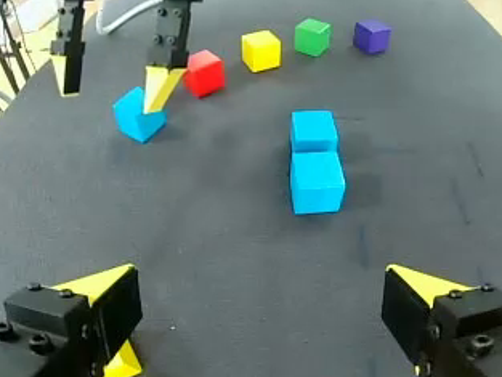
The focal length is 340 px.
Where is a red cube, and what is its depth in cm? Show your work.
Pixel: (204, 72)
Endpoints: (204, 50), (204, 97)
Size in pixels = 97 − 50 = 47 px
Actual size ≈ 4.5 cm
Depth = focal length × actual size / size in pixels = 340 × 4.5 / 47 = 32.6 cm
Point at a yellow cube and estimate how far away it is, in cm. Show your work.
Pixel: (262, 48)
Endpoints: (243, 56), (282, 46)
Size in pixels = √((282 − 243)² + (56 − 46)²) = 40 px
Actual size ≈ 4.1 cm
Depth = focal length × actual size / size in pixels = 340 × 4.1 / 40 = 34.8 cm
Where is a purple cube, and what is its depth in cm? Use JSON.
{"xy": [372, 36], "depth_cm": 35.6}
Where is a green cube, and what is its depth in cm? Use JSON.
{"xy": [311, 36], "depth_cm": 35.0}
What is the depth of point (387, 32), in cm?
36.0
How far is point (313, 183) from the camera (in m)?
0.206
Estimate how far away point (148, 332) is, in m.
0.164
